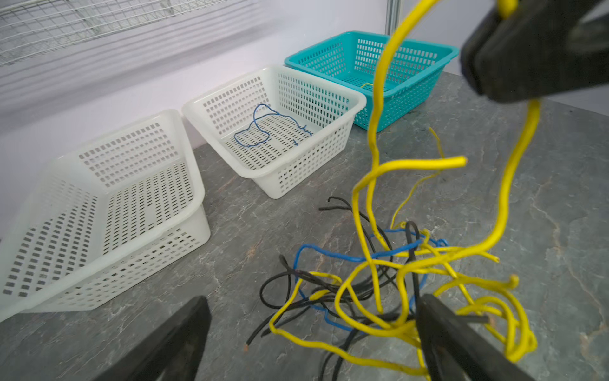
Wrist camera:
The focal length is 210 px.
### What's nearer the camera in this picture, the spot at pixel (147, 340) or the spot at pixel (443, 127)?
The spot at pixel (147, 340).

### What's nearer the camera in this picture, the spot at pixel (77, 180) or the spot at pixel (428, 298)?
The spot at pixel (428, 298).

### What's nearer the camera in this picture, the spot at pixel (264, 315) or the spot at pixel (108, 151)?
The spot at pixel (264, 315).

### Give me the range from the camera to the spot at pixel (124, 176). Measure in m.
0.494 metres.

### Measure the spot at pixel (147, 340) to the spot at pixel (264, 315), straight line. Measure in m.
0.241 metres.

